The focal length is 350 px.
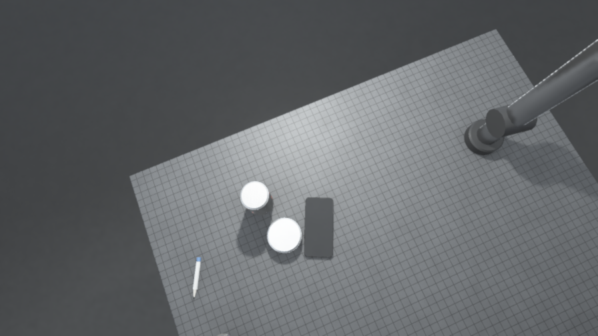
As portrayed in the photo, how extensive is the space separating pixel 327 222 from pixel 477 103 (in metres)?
0.535

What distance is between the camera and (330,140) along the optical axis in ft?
3.081

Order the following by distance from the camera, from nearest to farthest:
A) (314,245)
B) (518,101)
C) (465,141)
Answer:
(518,101) → (314,245) → (465,141)

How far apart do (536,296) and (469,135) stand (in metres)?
0.422

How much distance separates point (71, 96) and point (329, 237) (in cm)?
180.5

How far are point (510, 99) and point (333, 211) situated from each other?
58.8cm

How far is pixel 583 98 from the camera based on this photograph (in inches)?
73.79

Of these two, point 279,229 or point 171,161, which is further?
point 171,161

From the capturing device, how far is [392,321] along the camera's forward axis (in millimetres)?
825

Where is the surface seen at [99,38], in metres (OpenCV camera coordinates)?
(-1.162, -0.757, 2.015)

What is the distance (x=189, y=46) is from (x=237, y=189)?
1.402 m

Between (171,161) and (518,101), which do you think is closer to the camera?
(518,101)

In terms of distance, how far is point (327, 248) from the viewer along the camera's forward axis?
0.861 m

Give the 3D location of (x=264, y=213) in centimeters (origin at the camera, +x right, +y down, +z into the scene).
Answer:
(-8.5, 11.2, 85.9)

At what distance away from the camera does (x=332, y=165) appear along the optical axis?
0.922 metres

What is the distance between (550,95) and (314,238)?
57.6cm

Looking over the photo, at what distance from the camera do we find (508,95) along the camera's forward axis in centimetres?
96.3

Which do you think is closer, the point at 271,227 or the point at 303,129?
the point at 271,227

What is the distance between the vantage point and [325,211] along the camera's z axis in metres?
0.884

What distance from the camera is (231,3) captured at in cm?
205.9

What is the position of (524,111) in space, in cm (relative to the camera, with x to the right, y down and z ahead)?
(46.5, -11.8, 71.1)

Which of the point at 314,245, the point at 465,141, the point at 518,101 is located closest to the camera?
the point at 518,101

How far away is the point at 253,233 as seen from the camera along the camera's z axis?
2.892 ft
